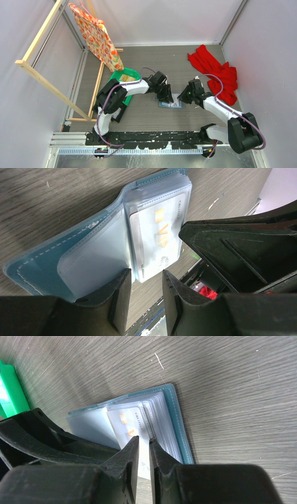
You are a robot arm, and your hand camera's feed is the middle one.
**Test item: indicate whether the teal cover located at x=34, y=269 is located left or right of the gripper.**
left

